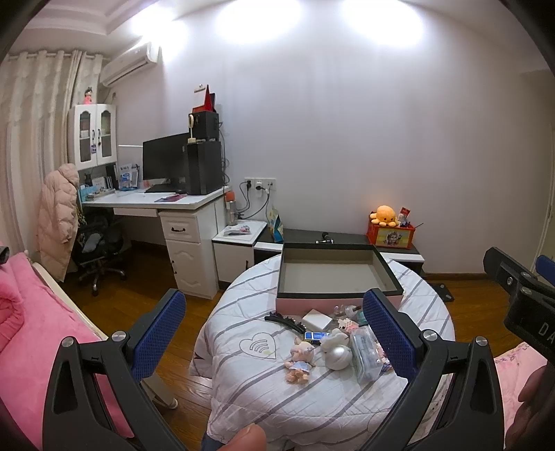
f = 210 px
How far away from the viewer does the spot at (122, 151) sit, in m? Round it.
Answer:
1.83 metres
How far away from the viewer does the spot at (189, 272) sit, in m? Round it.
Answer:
1.41 metres
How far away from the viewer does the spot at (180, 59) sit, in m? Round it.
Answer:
1.35 metres
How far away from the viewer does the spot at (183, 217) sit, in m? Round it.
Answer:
1.24 metres
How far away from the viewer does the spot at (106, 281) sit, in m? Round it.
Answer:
1.52 metres
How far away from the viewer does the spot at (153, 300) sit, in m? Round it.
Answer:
1.41 metres
